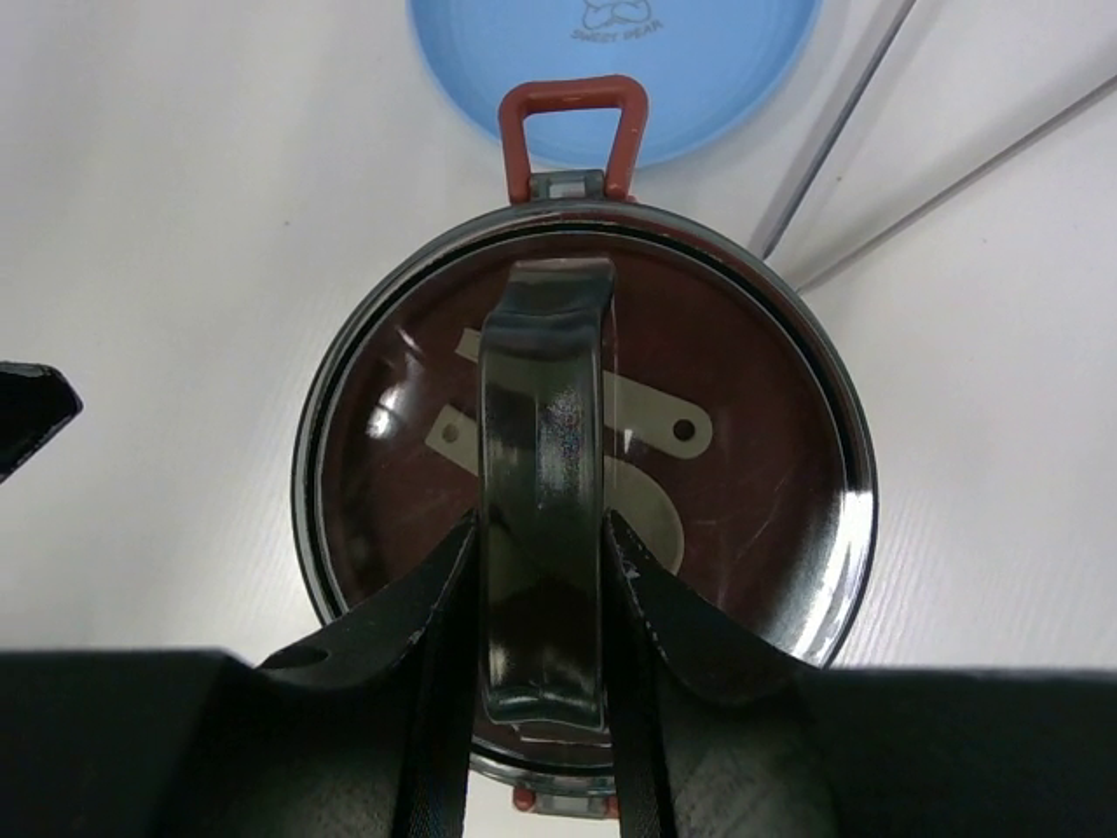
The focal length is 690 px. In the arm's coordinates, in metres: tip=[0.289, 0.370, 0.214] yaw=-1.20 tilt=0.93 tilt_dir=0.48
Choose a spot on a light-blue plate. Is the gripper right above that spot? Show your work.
Light-blue plate: at (707, 60)
Where the gripper would land: (541, 517)
Gap right in the image ≈ 0.052 m
Gap up in the image ≈ 0.208 m
Image right, in the arm's axes = (cos(yaw), sin(yaw)) = (cos(-1.20), sin(-1.20)) = (0.362, -0.932)
Image up, in the arm's axes = (-sin(yaw), cos(yaw)) = (0.932, 0.362)
Move = gap right × image right + gap up × image up = 0.052 × (0.362, -0.932) + 0.208 × (0.932, 0.362) = (0.213, 0.027) m
Goal = tip + move = (0.289, 0.370) + (0.213, 0.027) = (0.502, 0.397) m
Length of the move = √(0.213² + 0.027²) = 0.215 m
Lined up (within 0.02 m)? 0.215 ≥ 0.02, so no
